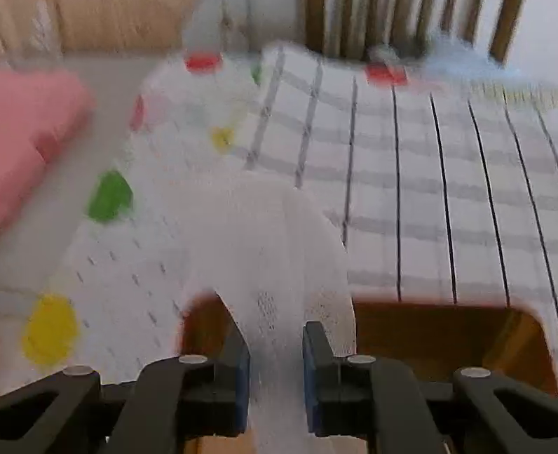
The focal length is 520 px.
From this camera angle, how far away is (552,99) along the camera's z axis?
511 mm

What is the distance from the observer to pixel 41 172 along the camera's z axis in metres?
0.40

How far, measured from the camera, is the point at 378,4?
1.05 metres

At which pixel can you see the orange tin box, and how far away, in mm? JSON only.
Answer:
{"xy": [456, 338], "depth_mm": 279}

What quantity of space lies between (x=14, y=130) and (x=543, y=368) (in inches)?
17.12

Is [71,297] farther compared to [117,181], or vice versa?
[117,181]

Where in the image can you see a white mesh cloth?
(281,247)

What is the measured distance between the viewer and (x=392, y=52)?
3.318 feet

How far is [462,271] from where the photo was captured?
35.2 cm

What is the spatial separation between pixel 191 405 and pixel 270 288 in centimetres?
5.9

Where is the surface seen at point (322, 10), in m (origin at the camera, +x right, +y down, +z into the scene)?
(0.094, -0.468, 1.068)

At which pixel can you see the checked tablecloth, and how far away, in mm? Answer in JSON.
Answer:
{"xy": [491, 177], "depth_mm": 418}

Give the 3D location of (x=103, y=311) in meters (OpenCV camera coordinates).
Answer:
(-0.113, 0.055, 0.323)

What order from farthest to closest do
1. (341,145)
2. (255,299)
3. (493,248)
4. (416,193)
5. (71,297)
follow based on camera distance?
(341,145) > (416,193) > (493,248) > (71,297) > (255,299)

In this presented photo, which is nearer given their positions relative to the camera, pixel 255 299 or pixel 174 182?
pixel 255 299

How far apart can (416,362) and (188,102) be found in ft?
1.02

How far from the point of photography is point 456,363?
0.30 meters

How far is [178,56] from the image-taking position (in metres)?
0.54

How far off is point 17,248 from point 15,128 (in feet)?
0.41

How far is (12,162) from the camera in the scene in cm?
38.5
